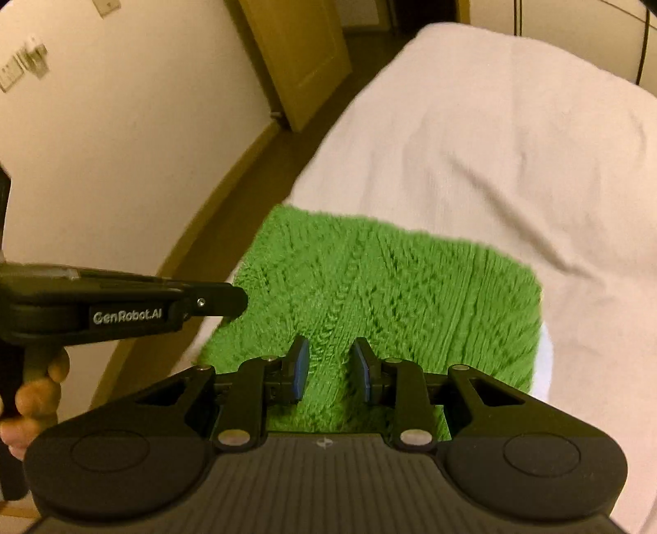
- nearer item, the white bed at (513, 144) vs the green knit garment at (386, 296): green knit garment
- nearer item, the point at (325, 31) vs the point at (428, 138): point at (428, 138)
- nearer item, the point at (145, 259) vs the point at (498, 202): point at (498, 202)
